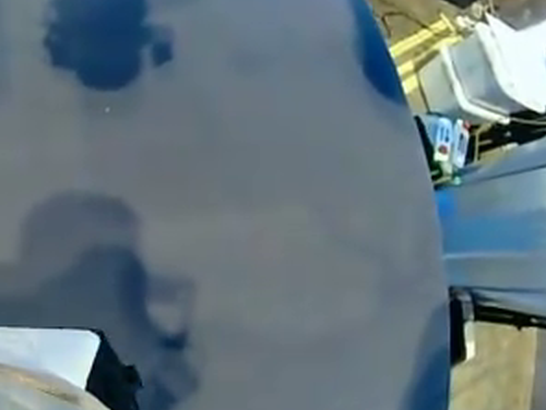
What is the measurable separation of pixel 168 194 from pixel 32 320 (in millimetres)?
177

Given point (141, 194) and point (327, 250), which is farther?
point (327, 250)

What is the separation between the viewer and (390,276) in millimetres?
460

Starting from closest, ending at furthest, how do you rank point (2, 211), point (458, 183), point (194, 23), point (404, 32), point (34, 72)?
1. point (2, 211)
2. point (34, 72)
3. point (194, 23)
4. point (458, 183)
5. point (404, 32)

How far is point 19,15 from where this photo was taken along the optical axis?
0.343m

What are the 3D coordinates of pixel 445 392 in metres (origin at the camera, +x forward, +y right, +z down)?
(0.481, 0.267, 0.239)

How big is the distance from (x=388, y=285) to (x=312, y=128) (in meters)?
0.201

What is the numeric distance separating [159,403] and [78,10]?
1.437ft

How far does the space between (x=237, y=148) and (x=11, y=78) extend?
0.247 meters

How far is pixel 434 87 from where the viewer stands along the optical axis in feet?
5.328

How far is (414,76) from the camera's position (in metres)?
1.711

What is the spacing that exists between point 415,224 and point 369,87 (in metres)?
0.184

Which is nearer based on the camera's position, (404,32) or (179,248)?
(179,248)

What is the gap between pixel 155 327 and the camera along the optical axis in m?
0.338

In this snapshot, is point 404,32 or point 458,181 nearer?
point 458,181

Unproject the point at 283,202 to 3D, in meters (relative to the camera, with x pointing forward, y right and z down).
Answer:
(0.416, 0.011, -0.003)

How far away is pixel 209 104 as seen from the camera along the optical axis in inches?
15.93

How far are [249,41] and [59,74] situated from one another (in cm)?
21.8

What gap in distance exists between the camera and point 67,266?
31.6 centimetres

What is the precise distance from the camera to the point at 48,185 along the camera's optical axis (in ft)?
1.059

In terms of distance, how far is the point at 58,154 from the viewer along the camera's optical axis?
0.332m

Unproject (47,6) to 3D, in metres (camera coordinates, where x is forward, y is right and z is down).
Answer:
(0.358, -0.228, -0.249)

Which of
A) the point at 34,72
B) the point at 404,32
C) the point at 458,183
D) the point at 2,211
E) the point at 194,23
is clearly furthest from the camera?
the point at 404,32
